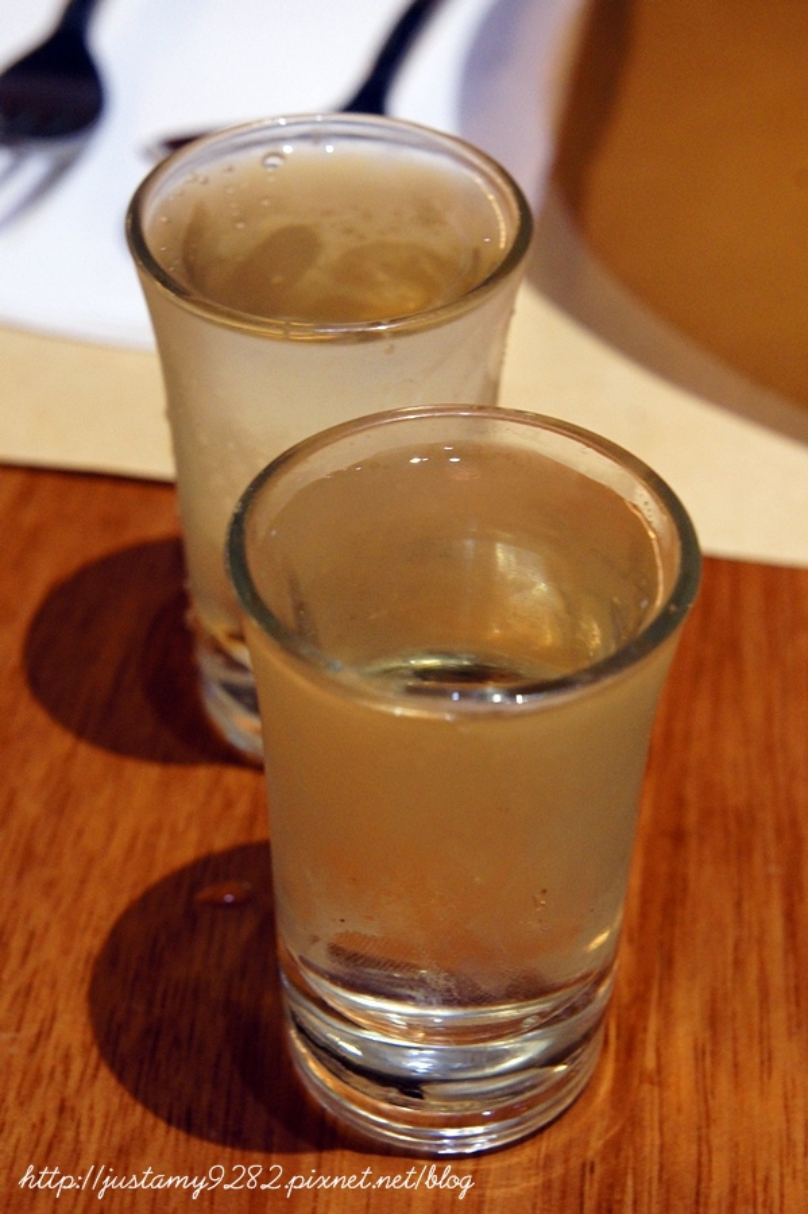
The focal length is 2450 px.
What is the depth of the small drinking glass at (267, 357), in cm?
31.9
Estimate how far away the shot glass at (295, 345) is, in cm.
31.9
